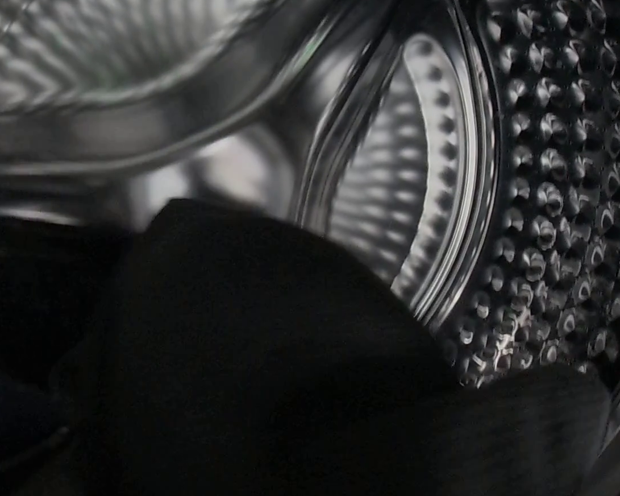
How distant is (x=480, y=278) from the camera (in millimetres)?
286

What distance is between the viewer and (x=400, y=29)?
0.193 m

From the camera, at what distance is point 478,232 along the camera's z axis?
0.285 meters

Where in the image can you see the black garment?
(269, 416)

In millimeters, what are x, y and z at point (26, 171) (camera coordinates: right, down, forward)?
(-153, -47, 112)

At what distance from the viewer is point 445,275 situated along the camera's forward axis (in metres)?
0.301

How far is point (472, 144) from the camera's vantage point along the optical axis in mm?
267

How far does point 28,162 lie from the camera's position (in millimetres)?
111

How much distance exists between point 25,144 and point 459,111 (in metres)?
0.333

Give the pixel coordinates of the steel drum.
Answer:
(132,29)

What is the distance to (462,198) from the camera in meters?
0.285

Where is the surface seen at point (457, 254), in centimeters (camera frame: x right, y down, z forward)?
(14.8, 0.5, 29.5)

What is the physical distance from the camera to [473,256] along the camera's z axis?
29.0cm
